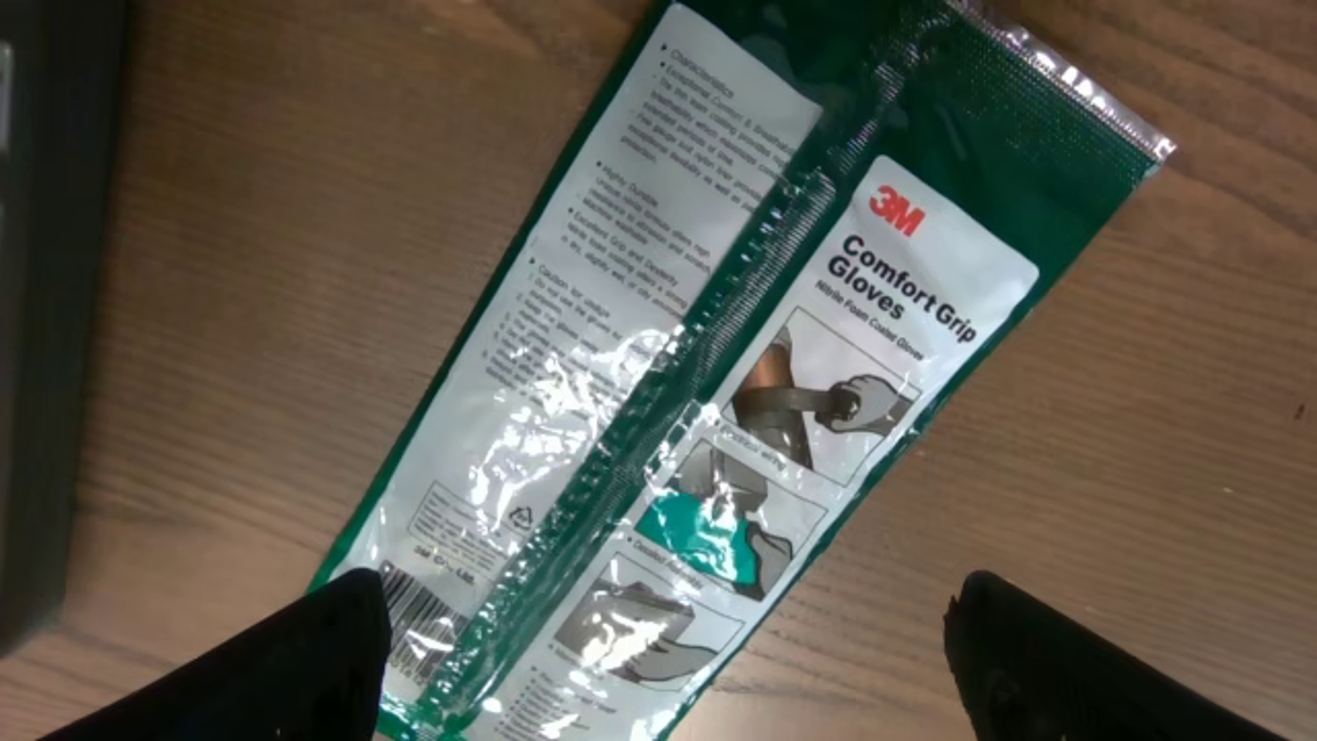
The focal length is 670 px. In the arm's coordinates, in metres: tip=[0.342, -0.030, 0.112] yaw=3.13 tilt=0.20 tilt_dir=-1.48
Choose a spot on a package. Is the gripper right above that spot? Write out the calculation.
Package: pixel (848, 167)
Going straight down, the gripper lands at: (668, 397)
Offset right in the picture ≈ 0.047 m
Offset up in the picture ≈ 0.066 m
Picture right, in the arm's axes = (cos(yaw), sin(yaw)) = (cos(3.13), sin(3.13)) = (-1.000, 0.012)
Picture up, in the arm's axes = (-sin(yaw), cos(yaw)) = (-0.012, -1.000)
Move = offset right * picture right + offset up * picture up = 0.047 * (-1.000, 0.012) + 0.066 * (-0.012, -1.000) = (-0.048, -0.065) m
Goal = tip + move = (0.342, -0.030) + (-0.048, -0.065) = (0.294, -0.095) m
Length of the move = sqrt((-0.048)^2 + (-0.065)^2) = 0.081 m
Lined up (within 0.02 m)? 0.081 >= 0.02, so no
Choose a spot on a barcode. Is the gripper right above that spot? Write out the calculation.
Barcode: pixel (426, 624)
Going straight down, the gripper lands at: (668, 397)
Offset right in the picture ≈ -0.080 m
Offset up in the picture ≈ -0.083 m
Picture right, in the arm's axes = (cos(yaw), sin(yaw)) = (cos(3.13), sin(3.13)) = (-1.000, 0.012)
Picture up, in the arm's axes = (-sin(yaw), cos(yaw)) = (-0.012, -1.000)
Move = offset right * picture right + offset up * picture up = -0.080 * (-1.000, 0.012) + (-0.083) * (-0.012, -1.000) = (0.081, 0.082) m
Goal = tip + move = (0.342, -0.030) + (0.081, 0.082) = (0.423, 0.052) m
Length of the move = sqrt(0.081^2 + 0.082^2) = 0.115 m
Lined up (within 0.02 m)? 0.115 >= 0.02, so no
